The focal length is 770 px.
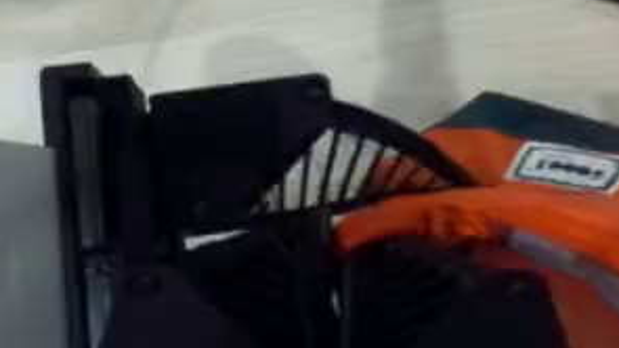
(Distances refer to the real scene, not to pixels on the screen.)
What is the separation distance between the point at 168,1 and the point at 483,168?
0.770 feet

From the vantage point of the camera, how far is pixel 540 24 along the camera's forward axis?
305mm

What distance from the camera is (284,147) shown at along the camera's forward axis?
0.220 meters

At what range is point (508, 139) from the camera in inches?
9.86

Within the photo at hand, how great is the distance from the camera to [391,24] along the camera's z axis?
0.341m

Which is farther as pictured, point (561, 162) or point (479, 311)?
point (561, 162)

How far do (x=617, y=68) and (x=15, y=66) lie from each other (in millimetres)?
352

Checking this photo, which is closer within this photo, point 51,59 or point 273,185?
point 273,185

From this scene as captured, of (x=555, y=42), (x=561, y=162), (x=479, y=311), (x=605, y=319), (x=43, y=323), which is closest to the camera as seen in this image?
(x=479, y=311)

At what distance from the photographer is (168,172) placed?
0.711 feet

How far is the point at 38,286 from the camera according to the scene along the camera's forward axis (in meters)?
0.188

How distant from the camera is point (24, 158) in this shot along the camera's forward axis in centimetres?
18.5

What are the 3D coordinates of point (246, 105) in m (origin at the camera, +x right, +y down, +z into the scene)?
(-0.018, -0.020, 0.221)

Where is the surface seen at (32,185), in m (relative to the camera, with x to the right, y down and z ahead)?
(-0.067, 0.003, 0.188)

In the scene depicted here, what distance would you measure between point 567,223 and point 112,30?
30.8 centimetres

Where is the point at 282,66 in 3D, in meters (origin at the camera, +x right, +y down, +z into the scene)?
(-0.013, -0.052, 0.370)

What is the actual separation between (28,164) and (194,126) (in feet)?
0.161

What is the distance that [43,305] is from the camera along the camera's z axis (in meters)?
0.189

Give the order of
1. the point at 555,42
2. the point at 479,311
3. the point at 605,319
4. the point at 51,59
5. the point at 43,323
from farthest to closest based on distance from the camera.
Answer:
the point at 51,59, the point at 555,42, the point at 605,319, the point at 43,323, the point at 479,311

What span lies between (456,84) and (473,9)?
0.033 metres

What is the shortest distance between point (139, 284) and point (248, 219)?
0.068 meters

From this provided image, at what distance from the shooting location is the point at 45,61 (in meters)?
0.461
